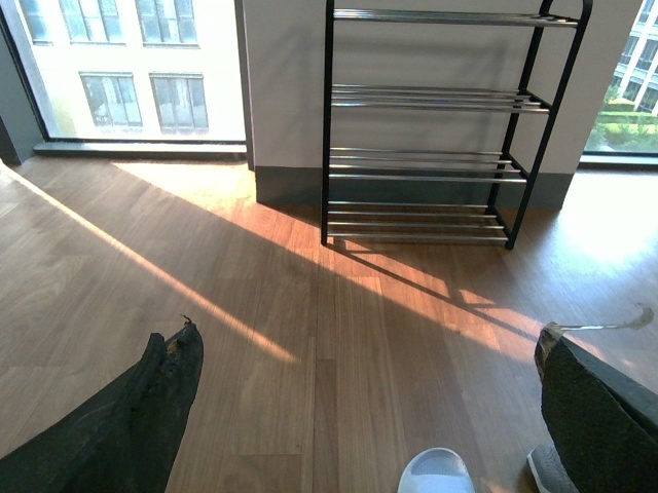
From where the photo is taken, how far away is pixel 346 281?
0.91m

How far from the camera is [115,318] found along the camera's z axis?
2.606 ft

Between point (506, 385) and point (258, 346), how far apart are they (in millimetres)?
437

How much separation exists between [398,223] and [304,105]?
0.41 meters

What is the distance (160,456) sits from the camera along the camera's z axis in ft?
0.26

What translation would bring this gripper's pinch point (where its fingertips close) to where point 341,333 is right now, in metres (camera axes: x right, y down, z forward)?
(0.016, 0.132, 0.676)

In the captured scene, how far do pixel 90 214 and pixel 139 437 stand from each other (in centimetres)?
124.7

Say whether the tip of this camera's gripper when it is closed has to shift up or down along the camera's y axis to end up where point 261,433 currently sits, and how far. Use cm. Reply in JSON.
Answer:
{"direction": "down", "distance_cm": 25.3}

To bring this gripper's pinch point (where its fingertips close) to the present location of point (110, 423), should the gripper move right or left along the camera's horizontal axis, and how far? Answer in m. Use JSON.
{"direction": "left", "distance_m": 0.044}

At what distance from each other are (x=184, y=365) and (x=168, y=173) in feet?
4.74

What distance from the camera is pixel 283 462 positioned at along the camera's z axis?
582 mm

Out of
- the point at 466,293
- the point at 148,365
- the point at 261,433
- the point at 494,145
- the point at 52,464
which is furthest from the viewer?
the point at 494,145

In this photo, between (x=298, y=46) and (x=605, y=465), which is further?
(x=298, y=46)

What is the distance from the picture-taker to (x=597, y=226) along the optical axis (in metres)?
1.16

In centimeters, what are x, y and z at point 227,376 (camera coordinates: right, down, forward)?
(-17.2, 21.2, 69.9)

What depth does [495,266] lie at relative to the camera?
38.42 inches

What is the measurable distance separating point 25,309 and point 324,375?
0.62 m

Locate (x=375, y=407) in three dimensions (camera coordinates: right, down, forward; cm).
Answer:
(7.6, 24.9, 65.8)

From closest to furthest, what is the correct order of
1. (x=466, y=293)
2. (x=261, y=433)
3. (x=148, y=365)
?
(x=148, y=365), (x=261, y=433), (x=466, y=293)

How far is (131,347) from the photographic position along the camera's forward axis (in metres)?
0.74

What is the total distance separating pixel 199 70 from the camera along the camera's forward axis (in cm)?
154.8

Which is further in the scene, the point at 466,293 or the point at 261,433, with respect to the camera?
the point at 466,293

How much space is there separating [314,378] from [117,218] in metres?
0.76

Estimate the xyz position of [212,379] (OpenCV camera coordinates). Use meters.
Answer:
(-0.197, 0.216, 0.694)

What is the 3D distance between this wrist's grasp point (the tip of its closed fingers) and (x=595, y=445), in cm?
5.1

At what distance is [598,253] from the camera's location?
1.04 metres

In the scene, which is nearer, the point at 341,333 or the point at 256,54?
the point at 341,333
